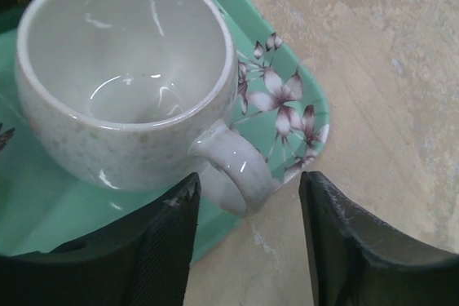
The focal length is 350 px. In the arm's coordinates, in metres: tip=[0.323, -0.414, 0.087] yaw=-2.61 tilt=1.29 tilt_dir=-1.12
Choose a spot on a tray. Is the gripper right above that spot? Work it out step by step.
Tray: pixel (48, 207)
Spot straight below the gripper: (257, 180)
Offset right in the image ~ -0.094 m
Offset up in the image ~ -0.005 m
Image right, in the arm's axes = (cos(yaw), sin(yaw)) = (cos(-2.61), sin(-2.61)) = (-0.862, -0.507)
Image up, in the arm's axes = (-sin(yaw), cos(yaw)) = (0.507, -0.862)
Move = offset right * image right + offset up * image up = -0.094 * (-0.862, -0.507) + (-0.005) * (0.507, -0.862) = (0.078, 0.052) m
Target = tip + move = (0.323, -0.414) + (0.078, 0.052) = (0.401, -0.362) m
Length of the move = sqrt(0.078**2 + 0.052**2) = 0.094 m
Lined up (within 0.02 m)? 0.094 >= 0.02, so no
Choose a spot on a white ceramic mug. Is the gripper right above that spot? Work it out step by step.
White ceramic mug: pixel (127, 55)
Spot straight below the gripper: (257, 180)
Offset right in the image ~ -0.066 m
Offset up in the image ~ 0.070 m
Image right, in the arm's axes = (cos(yaw), sin(yaw)) = (cos(-2.61), sin(-2.61)) = (-0.862, -0.507)
Image up, in the arm's axes = (-sin(yaw), cos(yaw)) = (0.507, -0.862)
Move = offset right * image right + offset up * image up = -0.066 * (-0.862, -0.507) + 0.070 * (0.507, -0.862) = (0.092, -0.027) m
Target = tip + move = (0.323, -0.414) + (0.092, -0.027) = (0.415, -0.441) m
Length of the move = sqrt(0.092**2 + (-0.027)**2) = 0.096 m
Lined up (within 0.02 m)? 0.096 >= 0.02, so no
